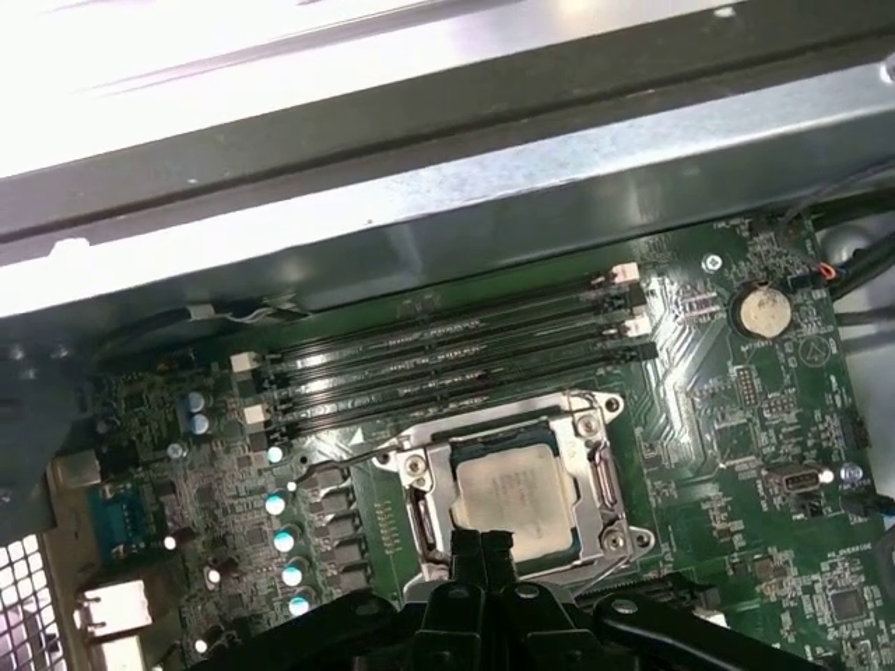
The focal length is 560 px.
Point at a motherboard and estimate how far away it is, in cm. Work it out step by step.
Position in the image: (635, 404)
Opposite edges: (92, 443), (866, 443)
Size in the image = 866 − 92 = 774 px
True size ≈ 30.2 cm
Depth = focal length × true size / size in the image = 560 × 30.2 / 774 = 21.9 cm
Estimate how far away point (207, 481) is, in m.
0.23
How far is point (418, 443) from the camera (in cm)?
22.1
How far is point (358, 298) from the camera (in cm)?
22.2
